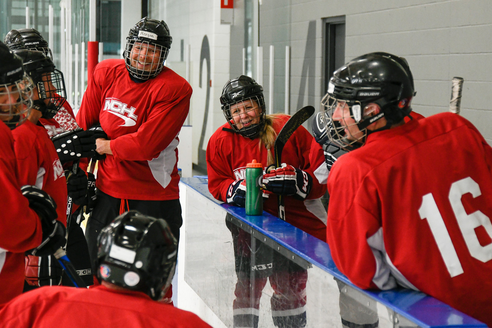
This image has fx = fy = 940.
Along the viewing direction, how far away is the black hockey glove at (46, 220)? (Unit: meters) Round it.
I'd say 3.2 metres.

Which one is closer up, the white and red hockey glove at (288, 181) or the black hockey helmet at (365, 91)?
Should be the black hockey helmet.

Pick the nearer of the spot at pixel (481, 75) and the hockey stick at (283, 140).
The hockey stick at (283, 140) is the nearer one.

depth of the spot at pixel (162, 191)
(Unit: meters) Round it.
Somewhere near 4.5 metres.

